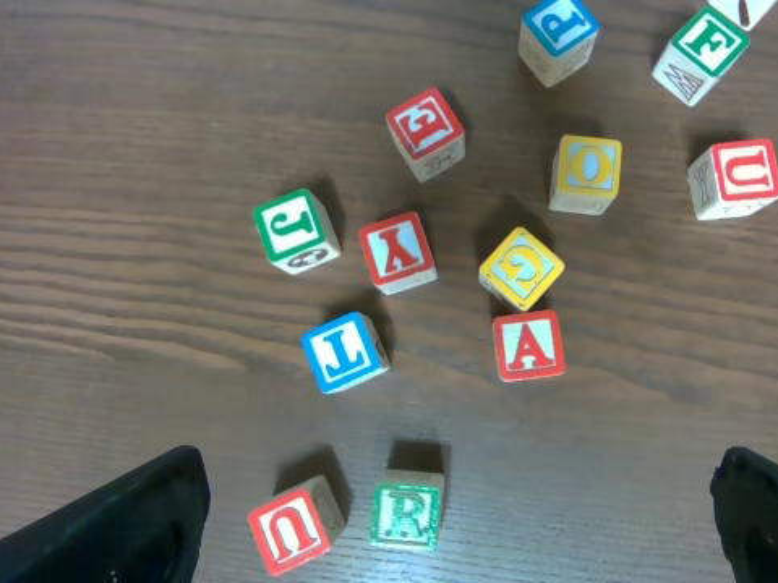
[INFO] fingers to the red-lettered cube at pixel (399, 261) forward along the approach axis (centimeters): 16.0
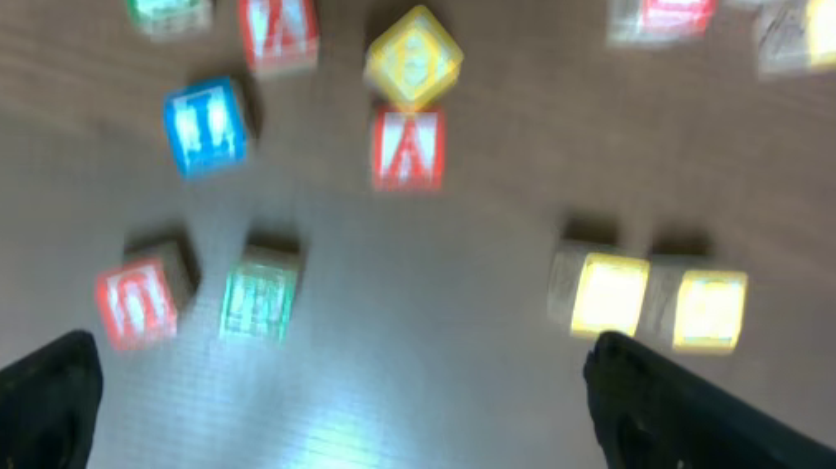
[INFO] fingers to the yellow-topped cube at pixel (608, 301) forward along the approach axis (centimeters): 11.8
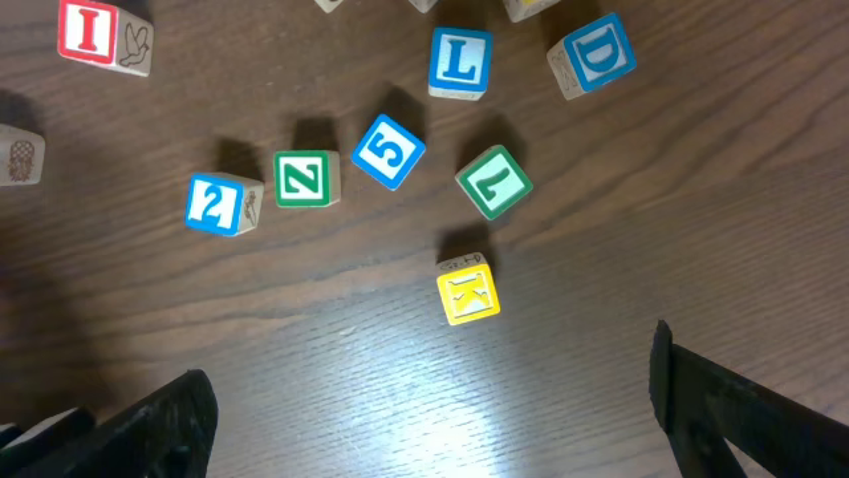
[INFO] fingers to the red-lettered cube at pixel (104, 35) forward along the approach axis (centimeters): 17.1
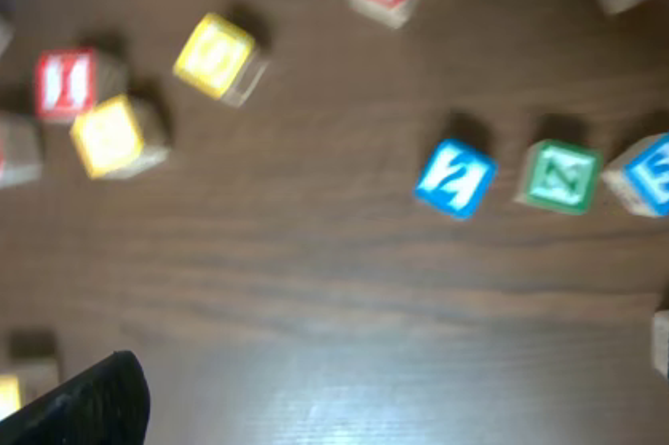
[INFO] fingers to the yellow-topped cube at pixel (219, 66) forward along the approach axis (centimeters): 19.0
